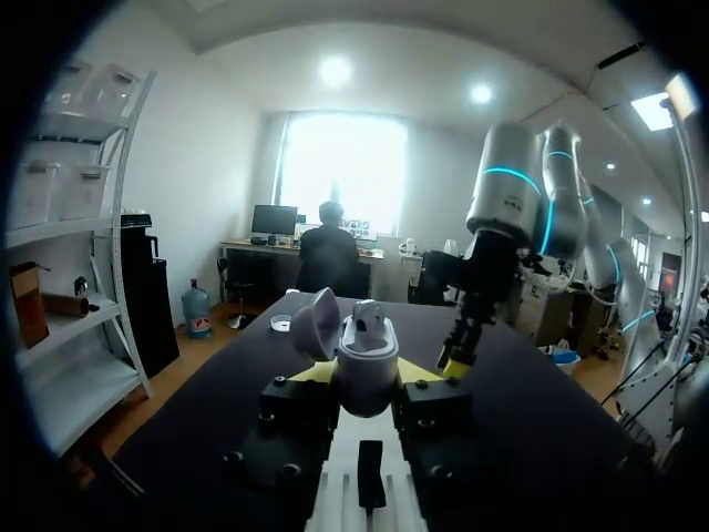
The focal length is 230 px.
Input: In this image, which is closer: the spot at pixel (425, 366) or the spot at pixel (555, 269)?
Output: the spot at pixel (425, 366)
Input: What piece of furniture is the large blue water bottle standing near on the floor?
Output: A dark chair by the desk
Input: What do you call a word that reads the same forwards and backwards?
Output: It is called a palindrome, such as "level".
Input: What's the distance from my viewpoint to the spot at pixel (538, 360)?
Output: 0.37 m
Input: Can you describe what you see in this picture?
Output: Your gripper holds a small, open, light-coloured case above a dark-covered table, with a white robot arm to the right, shelves to the left, and a person sitting at a desk by a bright window.
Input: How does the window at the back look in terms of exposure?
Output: It is overexposed, so it appears as a bright white glare.
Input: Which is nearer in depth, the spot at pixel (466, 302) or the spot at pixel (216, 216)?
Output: the spot at pixel (466, 302)
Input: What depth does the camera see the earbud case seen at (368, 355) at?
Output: 0.08 m
